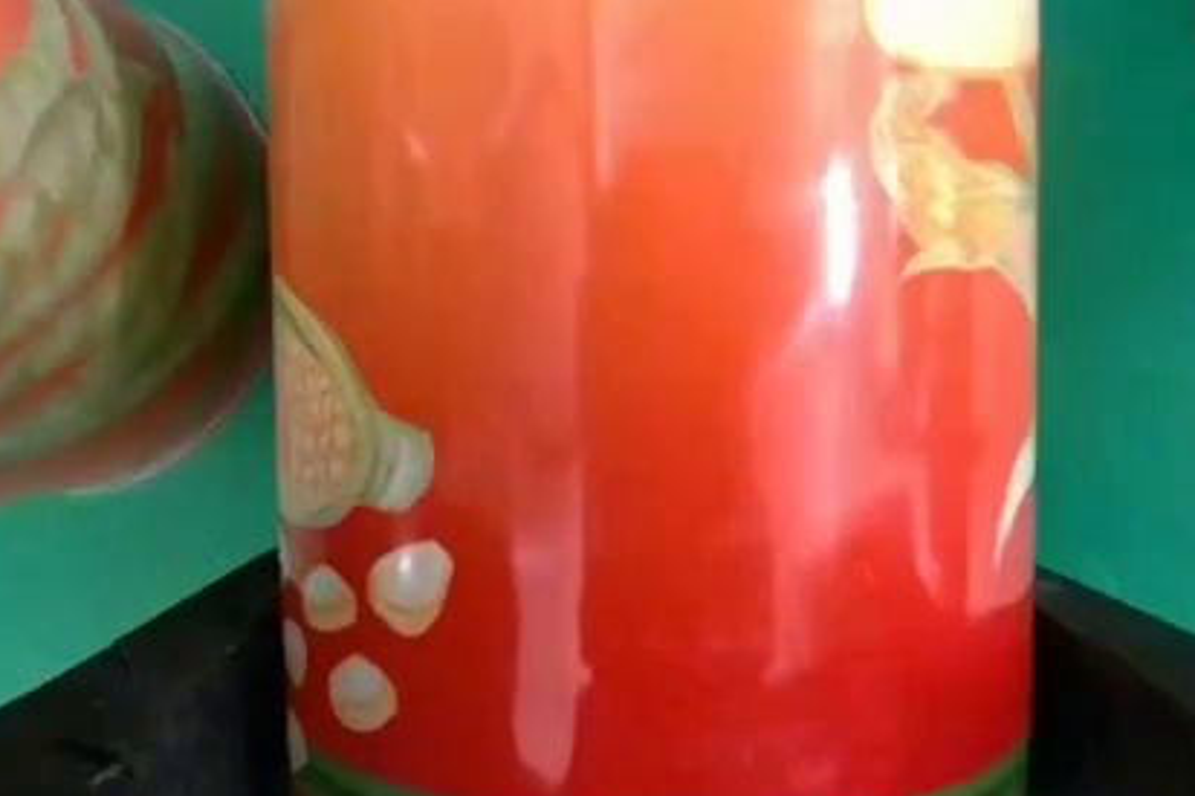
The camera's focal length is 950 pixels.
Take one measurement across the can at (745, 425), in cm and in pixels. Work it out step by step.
True size ≈ 5.9 cm
Edges: (279, 425), (1031, 425)
Apparent size = 1031 − 279 = 752 px
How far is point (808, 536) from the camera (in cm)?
6.3
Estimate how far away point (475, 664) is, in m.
0.065
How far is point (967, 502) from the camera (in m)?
0.068
